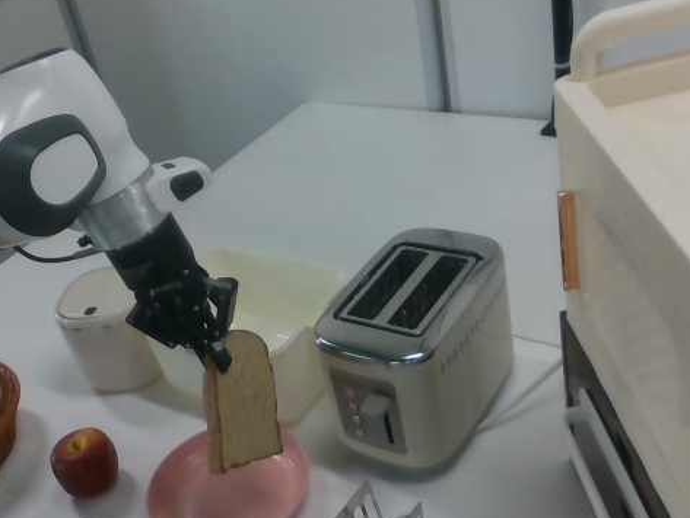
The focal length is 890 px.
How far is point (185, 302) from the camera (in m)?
0.86
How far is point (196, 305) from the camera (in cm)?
87.4
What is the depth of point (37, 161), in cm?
70.4
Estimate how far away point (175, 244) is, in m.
0.84
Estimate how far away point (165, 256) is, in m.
0.83
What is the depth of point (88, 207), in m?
0.80
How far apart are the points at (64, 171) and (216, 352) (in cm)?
27.2
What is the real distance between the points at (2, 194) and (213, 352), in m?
0.29
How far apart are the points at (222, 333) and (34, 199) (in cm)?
25.7
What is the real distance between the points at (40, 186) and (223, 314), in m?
0.24
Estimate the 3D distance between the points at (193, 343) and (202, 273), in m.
0.08
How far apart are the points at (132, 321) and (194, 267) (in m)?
0.10
